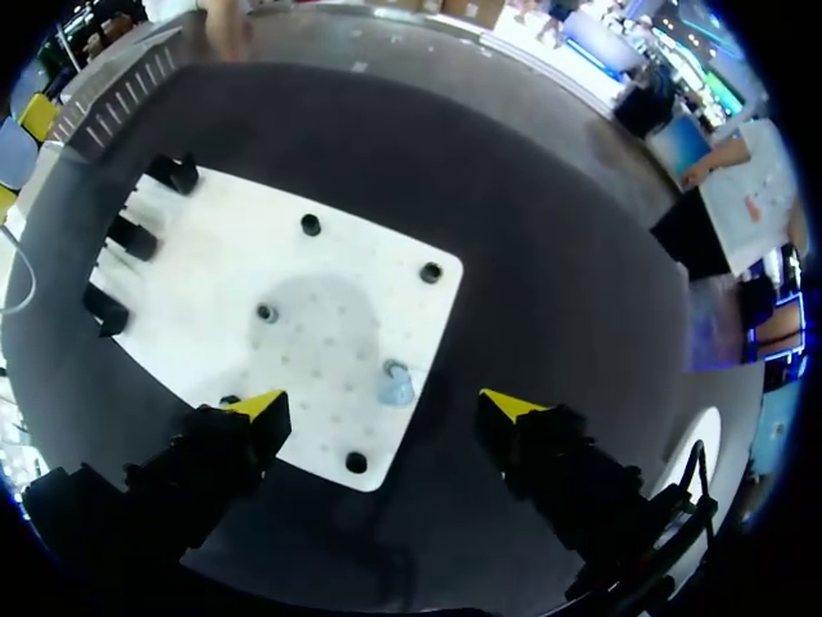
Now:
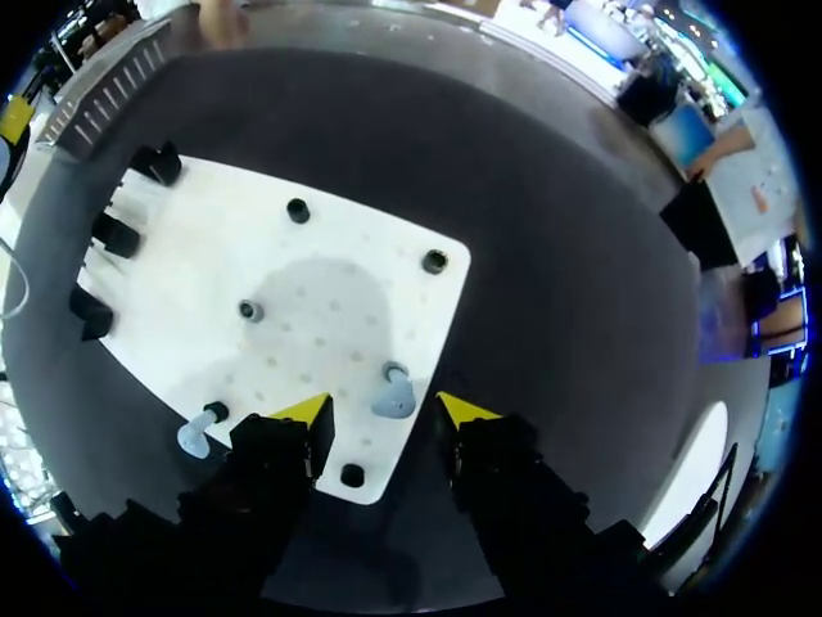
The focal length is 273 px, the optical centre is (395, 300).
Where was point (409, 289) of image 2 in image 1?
[408, 297]
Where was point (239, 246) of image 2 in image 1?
[256, 254]
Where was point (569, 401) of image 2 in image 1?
[554, 400]
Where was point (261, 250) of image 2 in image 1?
[276, 258]
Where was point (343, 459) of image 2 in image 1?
[347, 447]
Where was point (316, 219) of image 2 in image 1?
[327, 232]
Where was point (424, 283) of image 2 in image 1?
[421, 291]
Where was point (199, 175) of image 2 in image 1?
[215, 186]
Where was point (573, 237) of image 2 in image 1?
[558, 250]
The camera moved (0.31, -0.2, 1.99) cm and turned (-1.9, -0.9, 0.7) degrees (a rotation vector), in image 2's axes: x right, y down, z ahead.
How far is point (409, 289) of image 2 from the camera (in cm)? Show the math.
Match in image 1: (408, 297)
Lens distortion: small
With the camera's turn undone = (408, 297) rotated by (1.9, 0.9, -0.7) degrees = (412, 288)
Shift in x = 412 - 409 = 3 px, too small to triangulate
Depth ≈ 14.2 cm
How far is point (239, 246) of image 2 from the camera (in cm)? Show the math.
Match in image 1: (256, 254)
Lens distortion: too large to triangulate
Depth ≈ 13.6 cm
